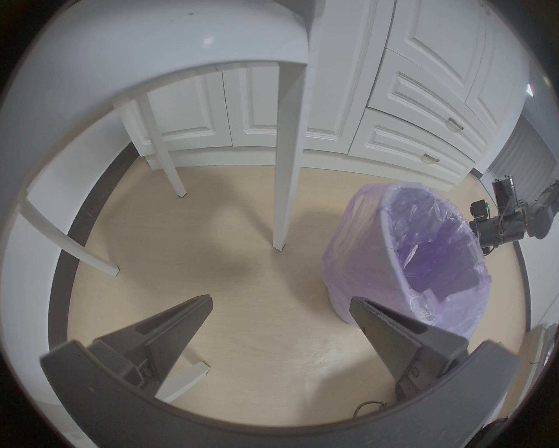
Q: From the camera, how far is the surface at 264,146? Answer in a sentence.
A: It's about 0.474 m away.
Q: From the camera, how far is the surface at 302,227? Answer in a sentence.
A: It's about 0.413 m away.
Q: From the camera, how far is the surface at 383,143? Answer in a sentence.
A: It's about 0.430 m away.
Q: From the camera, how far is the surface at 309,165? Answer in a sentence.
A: It's about 0.544 m away.
